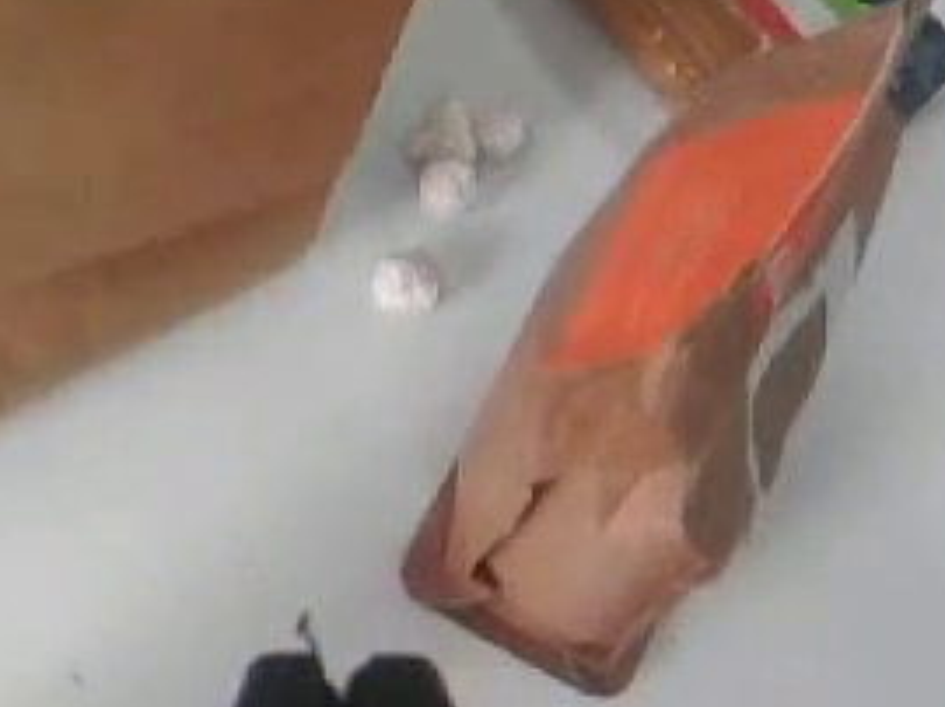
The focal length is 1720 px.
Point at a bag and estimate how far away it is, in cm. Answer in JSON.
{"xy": [624, 449], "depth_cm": 31.6}
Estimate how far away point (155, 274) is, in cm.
42.0
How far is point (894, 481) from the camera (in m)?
0.472
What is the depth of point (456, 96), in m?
0.515
